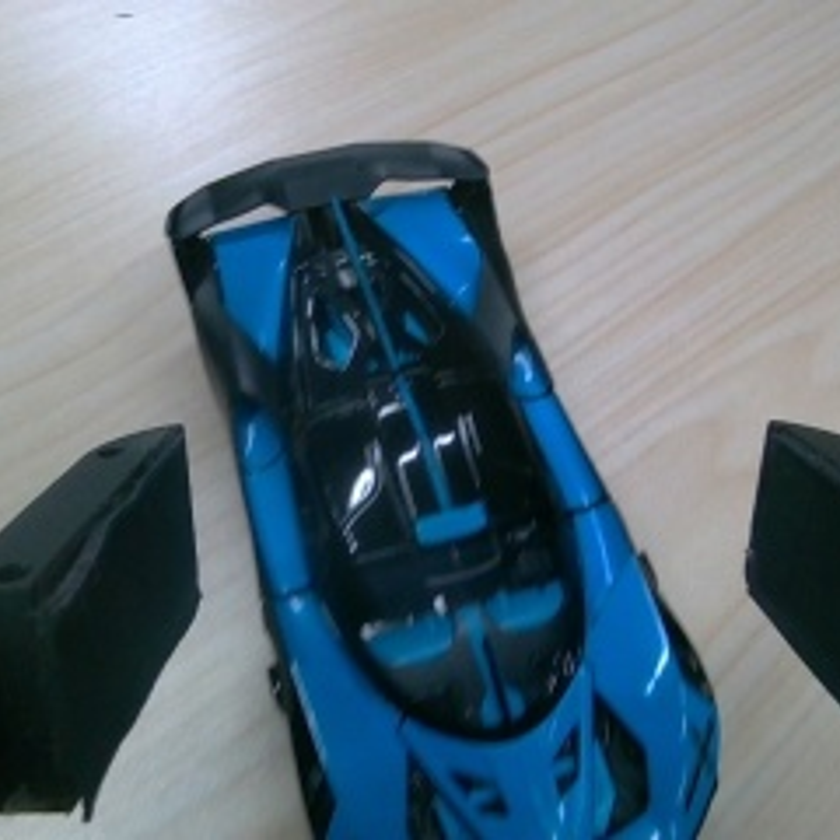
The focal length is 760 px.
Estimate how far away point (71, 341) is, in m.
0.176
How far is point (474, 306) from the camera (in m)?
0.144
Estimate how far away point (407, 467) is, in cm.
13.2
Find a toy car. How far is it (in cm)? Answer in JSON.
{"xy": [488, 680], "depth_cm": 12.0}
